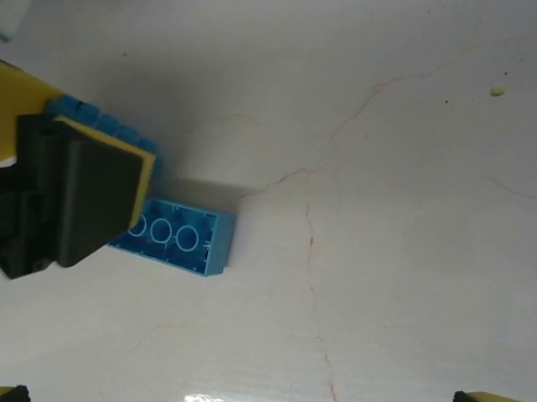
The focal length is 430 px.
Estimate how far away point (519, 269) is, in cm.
17.4
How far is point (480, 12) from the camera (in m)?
0.18
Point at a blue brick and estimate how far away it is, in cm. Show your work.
Pixel: (182, 235)
Opposite edges: (166, 262), (178, 203)
Size in pixels = sqrt((178 - 166)^2 + (262 - 203)^2) = 60 px
Physical size ≈ 3.0 cm
Depth = focal length * physical size / size in pixels = 430 * 3.0 / 60 = 21.5 cm
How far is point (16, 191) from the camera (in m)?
0.15
